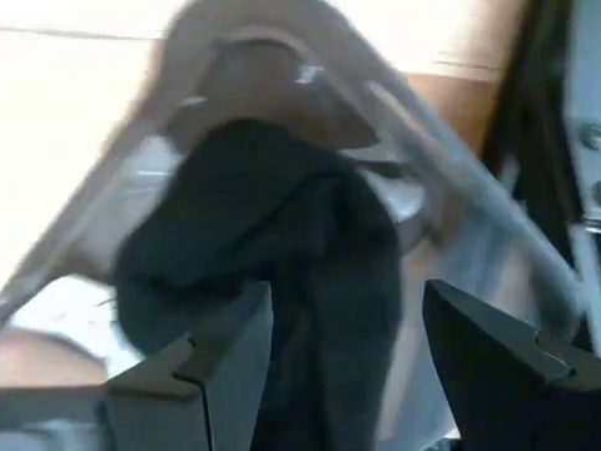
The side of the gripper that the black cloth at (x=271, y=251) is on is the left.
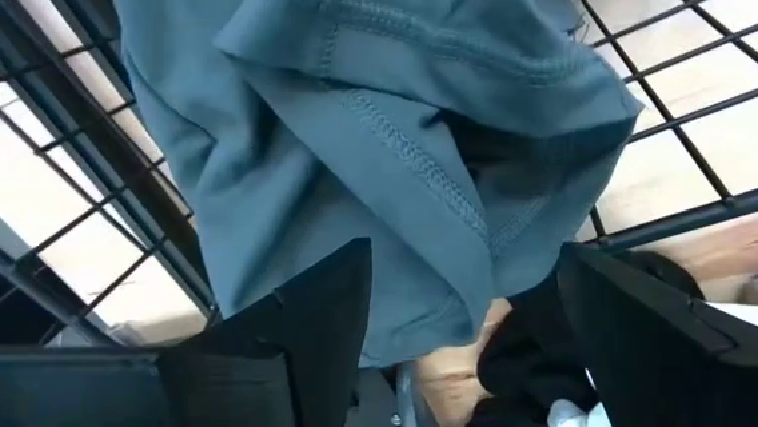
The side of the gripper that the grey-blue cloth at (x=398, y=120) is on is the left.
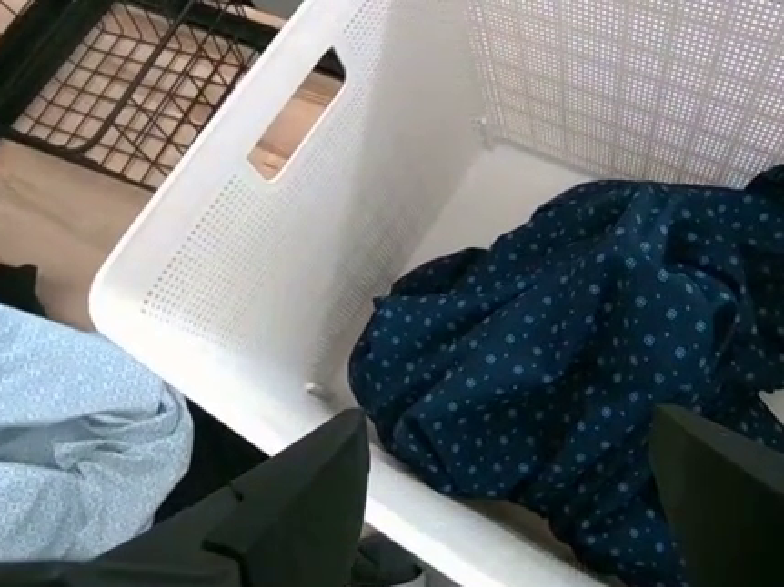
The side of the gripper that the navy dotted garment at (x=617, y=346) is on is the right.
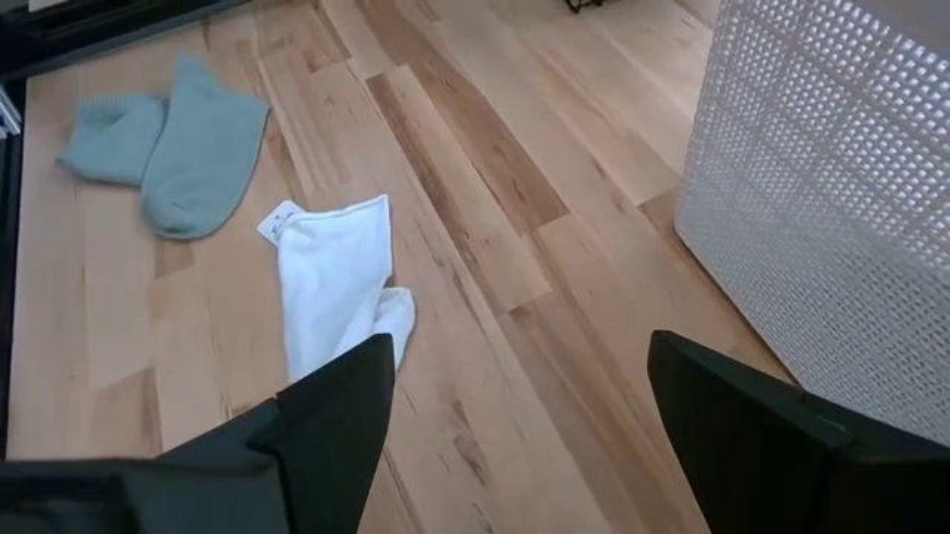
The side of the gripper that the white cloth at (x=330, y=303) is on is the left.
